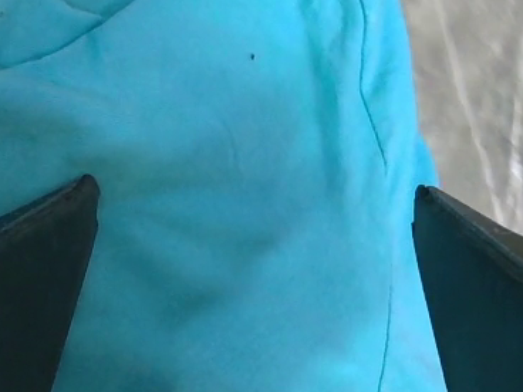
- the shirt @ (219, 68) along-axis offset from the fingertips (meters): 0.054
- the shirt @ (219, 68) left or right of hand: left
